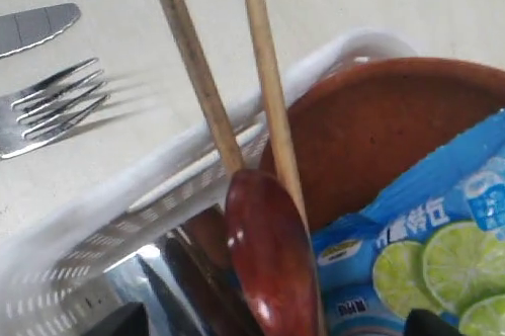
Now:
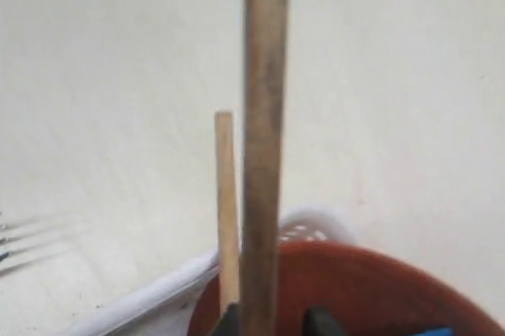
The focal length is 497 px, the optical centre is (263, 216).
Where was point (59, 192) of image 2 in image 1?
[149, 48]
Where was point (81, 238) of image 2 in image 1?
[171, 94]
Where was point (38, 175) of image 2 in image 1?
[130, 30]
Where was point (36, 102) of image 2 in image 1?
out of view
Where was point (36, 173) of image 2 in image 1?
[128, 28]
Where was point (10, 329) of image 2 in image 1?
[110, 175]
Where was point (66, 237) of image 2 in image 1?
[157, 92]
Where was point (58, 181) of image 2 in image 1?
[148, 37]
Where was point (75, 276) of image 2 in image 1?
[166, 130]
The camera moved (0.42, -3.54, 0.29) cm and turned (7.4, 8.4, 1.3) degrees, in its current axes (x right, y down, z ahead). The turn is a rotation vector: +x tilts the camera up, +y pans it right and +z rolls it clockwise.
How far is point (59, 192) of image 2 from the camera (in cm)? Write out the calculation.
In image 1: (149, 48)
Lens distortion: small
With the camera's turn undone = (149, 48) rotated by (-7.4, -8.4, -1.3) degrees = (71, 115)
Disparity in y = 115 - 192 = -77 px
Pixels from centre = 115 - 216 = -101 px
Depth = (focal length * move down - pixels from centre * move ahead) / disparity = (497 * (-3.54) - (-101) * 0.29) / (-77) = (-1759.38 - (-29.29)) / (-77) = -1730.09 / (-77) = 22.5 cm
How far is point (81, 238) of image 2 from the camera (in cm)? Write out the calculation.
In image 1: (171, 94)
Lens distortion: small
With the camera's turn undone = (171, 94) rotated by (-7.4, -8.4, -1.3) degrees = (94, 160)
Disparity in y = 160 - 238 = -78 px
Pixels from centre = 160 - 216 = -56 px
Depth = (focal length * move down - pixels from centre * move ahead) / disparity = (497 * (-3.54) - (-56) * 0.29) / (-78) = (-1759.38 - (-16.24)) / (-78) = -1743.14 / (-78) = 22.3 cm
